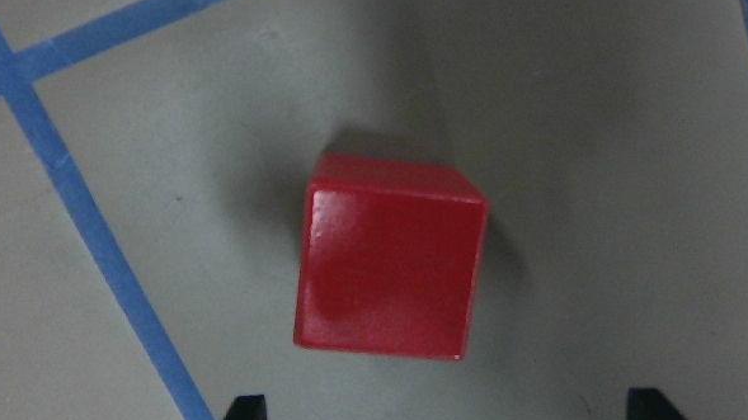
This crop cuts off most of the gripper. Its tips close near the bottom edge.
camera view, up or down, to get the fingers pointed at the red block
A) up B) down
A
